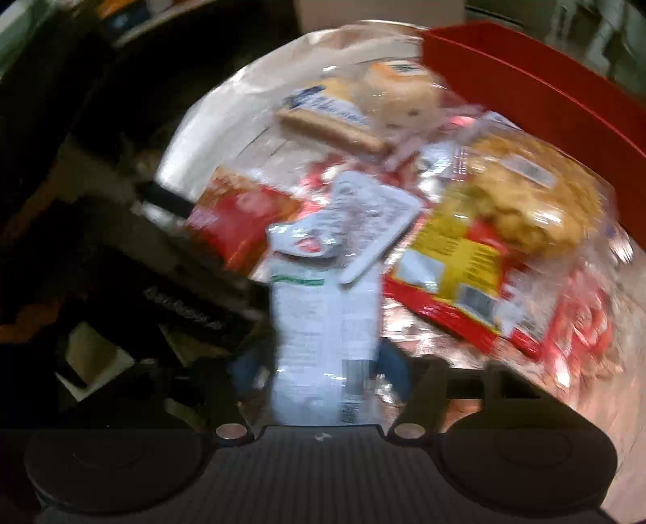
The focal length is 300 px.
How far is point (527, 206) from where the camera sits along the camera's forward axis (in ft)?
0.433

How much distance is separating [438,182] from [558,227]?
0.333 ft

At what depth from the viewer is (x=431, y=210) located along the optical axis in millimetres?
196

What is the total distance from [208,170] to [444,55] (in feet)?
0.830

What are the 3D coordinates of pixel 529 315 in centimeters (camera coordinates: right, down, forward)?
(12.6, 2.6, 15.2)

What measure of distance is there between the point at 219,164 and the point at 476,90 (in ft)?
0.838

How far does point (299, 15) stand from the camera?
31.6 centimetres

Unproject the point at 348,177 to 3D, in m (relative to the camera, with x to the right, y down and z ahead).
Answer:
(0.019, -0.072, 0.219)

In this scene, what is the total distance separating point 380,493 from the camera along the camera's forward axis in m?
0.039

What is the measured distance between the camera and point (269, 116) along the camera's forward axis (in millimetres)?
300

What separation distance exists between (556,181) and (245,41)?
1.330 ft

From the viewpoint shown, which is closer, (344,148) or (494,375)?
(494,375)

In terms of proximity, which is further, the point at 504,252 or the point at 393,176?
the point at 393,176

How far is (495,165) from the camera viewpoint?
5.90 inches

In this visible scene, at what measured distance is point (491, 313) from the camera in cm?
15.3

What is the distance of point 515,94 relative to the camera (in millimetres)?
171

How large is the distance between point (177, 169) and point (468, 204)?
286 mm

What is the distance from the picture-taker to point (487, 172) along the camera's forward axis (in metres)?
0.149

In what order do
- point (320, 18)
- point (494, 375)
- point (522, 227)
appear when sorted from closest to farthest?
point (494, 375)
point (522, 227)
point (320, 18)

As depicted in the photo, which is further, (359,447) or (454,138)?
(454,138)

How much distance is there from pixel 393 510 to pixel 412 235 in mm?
177

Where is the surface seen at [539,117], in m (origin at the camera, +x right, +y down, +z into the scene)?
(0.171, -0.123, 0.167)

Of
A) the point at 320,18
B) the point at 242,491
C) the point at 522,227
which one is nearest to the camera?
the point at 242,491
